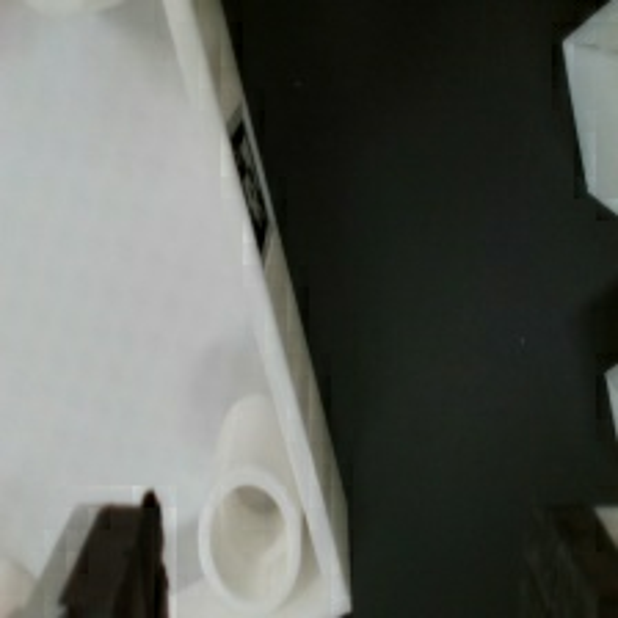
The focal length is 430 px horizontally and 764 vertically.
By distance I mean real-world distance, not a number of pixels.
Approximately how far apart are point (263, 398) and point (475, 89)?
9.3cm

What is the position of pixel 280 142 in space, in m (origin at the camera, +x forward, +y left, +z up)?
(0.141, 0.011, 0.030)

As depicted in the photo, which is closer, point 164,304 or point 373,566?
point 164,304

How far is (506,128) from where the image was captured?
0.14m

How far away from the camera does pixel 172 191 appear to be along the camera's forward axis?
144 mm

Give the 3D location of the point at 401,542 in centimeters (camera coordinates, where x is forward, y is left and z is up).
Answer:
(17.5, -3.5, -5.4)

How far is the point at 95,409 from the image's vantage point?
0.534 feet

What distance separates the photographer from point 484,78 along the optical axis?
0.448 ft

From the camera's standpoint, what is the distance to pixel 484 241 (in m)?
0.15

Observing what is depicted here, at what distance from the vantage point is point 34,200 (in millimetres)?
145

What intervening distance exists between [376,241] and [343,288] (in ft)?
0.05

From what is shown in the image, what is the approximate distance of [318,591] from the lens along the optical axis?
150 mm

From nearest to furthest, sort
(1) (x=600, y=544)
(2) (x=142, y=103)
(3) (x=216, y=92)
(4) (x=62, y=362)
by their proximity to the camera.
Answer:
1. (1) (x=600, y=544)
2. (3) (x=216, y=92)
3. (2) (x=142, y=103)
4. (4) (x=62, y=362)

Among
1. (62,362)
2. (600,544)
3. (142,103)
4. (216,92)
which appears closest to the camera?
(600,544)

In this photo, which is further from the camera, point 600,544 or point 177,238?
point 177,238

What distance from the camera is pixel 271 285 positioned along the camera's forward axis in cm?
12.6

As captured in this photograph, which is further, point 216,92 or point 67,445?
point 67,445

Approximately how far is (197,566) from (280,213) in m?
0.09

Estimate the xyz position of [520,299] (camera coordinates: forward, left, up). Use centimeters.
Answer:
(15.3, -7.2, 0.1)

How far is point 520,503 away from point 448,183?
0.262ft

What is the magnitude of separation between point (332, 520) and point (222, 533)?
4.0cm

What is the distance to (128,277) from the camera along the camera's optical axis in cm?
15.1
